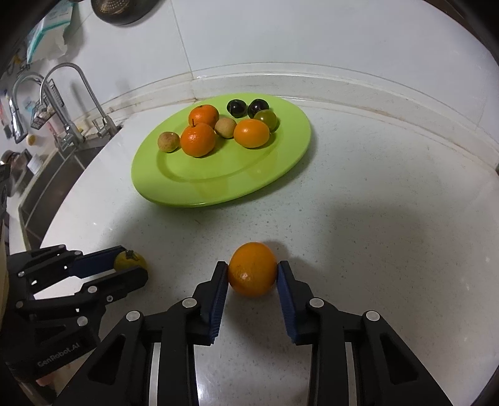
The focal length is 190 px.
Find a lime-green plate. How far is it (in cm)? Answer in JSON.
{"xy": [233, 171], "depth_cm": 18.4}
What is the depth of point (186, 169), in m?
0.198
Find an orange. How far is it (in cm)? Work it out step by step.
Location: (253, 264)
Edges: (228, 269), (276, 269)
Apparent size = 276 - 228 = 48 px
Real size ≈ 2.9 cm
Distance from the camera = focal length · real size / apparent size = 190 · 2.9 / 48 = 11.5 cm
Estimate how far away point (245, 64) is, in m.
0.256
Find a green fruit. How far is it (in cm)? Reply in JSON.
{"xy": [265, 116], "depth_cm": 19.9}
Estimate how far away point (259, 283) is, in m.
0.105
